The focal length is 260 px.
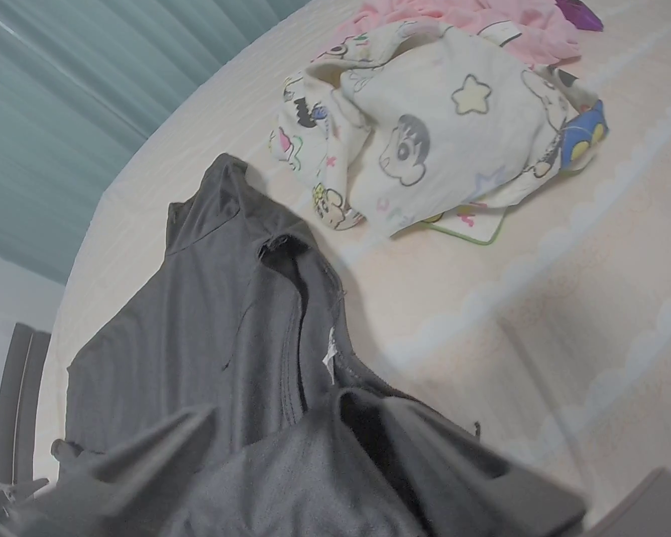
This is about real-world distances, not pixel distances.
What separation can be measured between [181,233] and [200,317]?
14.3 centimetres

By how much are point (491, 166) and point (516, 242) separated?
0.169 ft

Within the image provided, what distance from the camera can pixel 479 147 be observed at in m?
0.116

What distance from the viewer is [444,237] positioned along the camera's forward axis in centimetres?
16.4

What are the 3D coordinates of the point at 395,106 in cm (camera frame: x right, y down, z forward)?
(3.6, -9.1, 13.4)

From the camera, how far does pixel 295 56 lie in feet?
1.487

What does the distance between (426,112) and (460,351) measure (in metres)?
0.125

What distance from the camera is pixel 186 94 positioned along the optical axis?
110.9 cm

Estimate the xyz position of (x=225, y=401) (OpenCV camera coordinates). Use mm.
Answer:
(-80, 100, 170)

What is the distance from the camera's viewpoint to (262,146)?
12.53 inches

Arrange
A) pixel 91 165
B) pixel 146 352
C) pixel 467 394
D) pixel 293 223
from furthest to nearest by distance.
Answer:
1. pixel 91 165
2. pixel 146 352
3. pixel 293 223
4. pixel 467 394

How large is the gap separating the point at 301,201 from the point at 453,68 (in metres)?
0.159

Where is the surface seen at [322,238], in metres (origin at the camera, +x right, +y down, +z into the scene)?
(-0.010, -0.024, 0.204)

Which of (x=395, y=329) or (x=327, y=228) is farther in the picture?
(x=327, y=228)

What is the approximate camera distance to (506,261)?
142 mm

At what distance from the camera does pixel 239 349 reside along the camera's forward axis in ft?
0.579

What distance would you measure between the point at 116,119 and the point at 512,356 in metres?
1.792

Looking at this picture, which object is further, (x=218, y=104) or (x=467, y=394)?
(x=218, y=104)

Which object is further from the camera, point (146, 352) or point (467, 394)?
point (146, 352)

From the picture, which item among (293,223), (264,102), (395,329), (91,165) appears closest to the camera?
(395,329)

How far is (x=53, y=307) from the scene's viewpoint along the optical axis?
1378mm

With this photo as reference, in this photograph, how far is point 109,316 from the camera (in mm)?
335

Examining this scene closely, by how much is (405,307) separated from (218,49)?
1571 mm
